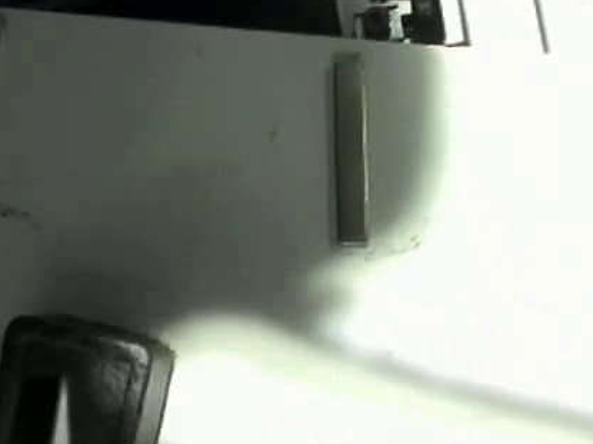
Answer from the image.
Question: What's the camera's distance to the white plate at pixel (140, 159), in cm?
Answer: 35.5 centimetres

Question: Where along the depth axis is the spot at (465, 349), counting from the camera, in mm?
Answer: 330 millimetres

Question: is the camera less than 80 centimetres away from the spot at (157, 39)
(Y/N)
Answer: Y

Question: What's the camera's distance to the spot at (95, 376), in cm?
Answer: 31.7 centimetres

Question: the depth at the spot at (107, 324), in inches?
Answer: 13.7 inches

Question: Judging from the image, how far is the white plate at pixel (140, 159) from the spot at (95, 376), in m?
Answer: 0.079 metres

